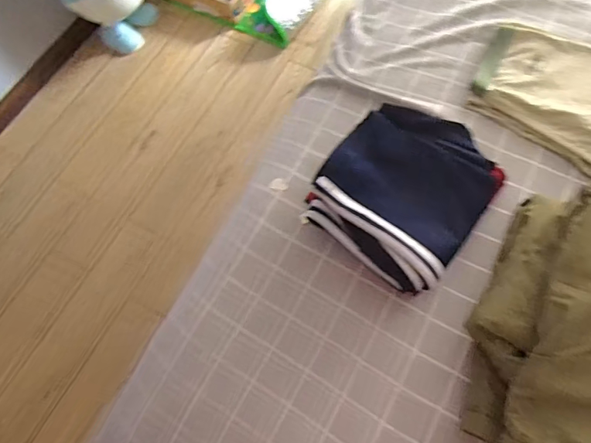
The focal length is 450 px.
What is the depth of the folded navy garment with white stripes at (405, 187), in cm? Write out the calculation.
Endpoints: (462, 124), (360, 261)
Physical size: about 24.8 cm
Size in the image = sqrt((462 - 360)^2 + (261 - 124)^2) = 171 px
Depth = focal length * physical size / size in the image = 450 * 24.8 / 171 = 65.3 cm
